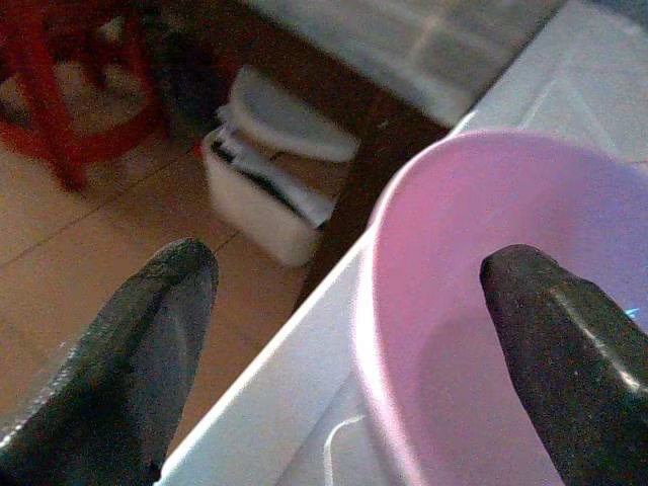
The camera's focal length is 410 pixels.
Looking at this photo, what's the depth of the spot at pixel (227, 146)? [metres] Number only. 0.802
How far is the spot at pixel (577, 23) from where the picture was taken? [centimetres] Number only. 39.1
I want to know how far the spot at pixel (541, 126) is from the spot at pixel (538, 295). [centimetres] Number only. 22.2
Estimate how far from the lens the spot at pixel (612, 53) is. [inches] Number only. 14.5
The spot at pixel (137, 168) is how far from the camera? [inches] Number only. 39.5
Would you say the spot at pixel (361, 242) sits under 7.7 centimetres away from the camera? no
